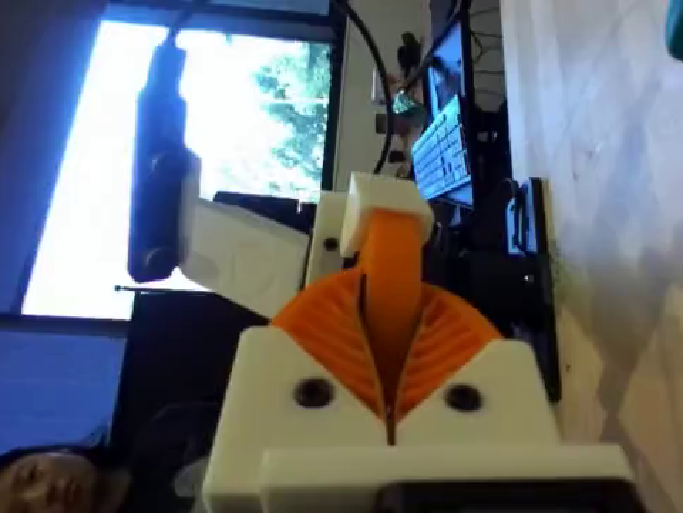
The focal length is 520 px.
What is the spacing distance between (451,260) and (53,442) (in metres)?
2.073

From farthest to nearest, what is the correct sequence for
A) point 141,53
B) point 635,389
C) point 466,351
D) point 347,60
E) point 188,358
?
1. point 141,53
2. point 347,60
3. point 188,358
4. point 635,389
5. point 466,351

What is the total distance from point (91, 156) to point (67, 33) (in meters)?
0.663

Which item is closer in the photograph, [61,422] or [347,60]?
[61,422]

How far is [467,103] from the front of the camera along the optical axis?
73.8 centimetres

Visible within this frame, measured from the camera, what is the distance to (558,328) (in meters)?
0.407

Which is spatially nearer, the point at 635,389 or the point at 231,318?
the point at 635,389

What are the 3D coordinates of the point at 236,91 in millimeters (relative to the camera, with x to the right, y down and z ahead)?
(-526, -835, 2674)

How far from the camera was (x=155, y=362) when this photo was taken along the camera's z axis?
6.057 ft

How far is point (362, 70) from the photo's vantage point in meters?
2.376

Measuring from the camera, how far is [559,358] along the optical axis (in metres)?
0.401

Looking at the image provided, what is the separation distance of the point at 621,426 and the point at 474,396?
249 mm

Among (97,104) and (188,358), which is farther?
(97,104)

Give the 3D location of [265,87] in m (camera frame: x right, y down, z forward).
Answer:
(-0.384, -0.862, 2.679)

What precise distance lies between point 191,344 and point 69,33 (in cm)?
173.9

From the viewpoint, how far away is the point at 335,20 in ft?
8.273

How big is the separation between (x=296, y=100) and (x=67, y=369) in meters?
1.587

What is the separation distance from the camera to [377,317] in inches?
6.03

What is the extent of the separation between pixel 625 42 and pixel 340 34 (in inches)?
92.17

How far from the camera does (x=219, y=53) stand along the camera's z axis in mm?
2728

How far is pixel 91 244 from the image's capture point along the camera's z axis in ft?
7.575

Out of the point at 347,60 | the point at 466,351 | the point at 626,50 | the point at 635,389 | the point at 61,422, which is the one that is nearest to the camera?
the point at 466,351

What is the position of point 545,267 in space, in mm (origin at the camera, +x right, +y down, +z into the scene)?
(172, 9, 427)
